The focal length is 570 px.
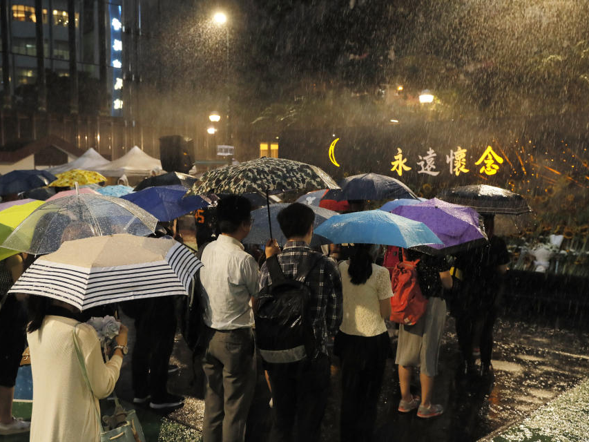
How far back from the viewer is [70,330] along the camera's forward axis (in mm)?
2856

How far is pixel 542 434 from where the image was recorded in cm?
513

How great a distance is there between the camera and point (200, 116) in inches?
1384

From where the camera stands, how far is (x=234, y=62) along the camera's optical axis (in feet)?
93.2

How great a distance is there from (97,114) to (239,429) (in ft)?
97.0

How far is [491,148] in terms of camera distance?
12750 mm

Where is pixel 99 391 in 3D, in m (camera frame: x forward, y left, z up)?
(2.94, 1.01, -0.89)

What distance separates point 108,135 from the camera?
30959mm

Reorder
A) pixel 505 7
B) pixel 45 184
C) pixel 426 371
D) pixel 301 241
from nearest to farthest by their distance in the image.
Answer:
pixel 301 241 → pixel 426 371 → pixel 45 184 → pixel 505 7

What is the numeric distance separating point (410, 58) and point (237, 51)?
32.0ft

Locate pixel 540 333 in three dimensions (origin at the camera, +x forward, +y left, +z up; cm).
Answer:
(884, -382, -174)

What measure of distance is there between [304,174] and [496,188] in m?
2.99

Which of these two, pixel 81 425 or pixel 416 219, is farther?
pixel 416 219

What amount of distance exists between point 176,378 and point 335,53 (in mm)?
18647

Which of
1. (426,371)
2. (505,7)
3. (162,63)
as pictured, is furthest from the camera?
(162,63)

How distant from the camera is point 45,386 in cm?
289

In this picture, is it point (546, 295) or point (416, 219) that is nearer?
point (416, 219)

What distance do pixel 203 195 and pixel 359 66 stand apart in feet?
57.2

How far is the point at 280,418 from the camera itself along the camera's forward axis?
155 inches

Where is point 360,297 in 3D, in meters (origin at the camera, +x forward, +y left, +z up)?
(4.28, -0.49, -0.58)

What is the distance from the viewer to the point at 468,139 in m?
13.2

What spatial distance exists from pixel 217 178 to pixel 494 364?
4579mm

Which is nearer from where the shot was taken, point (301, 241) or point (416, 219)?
point (301, 241)
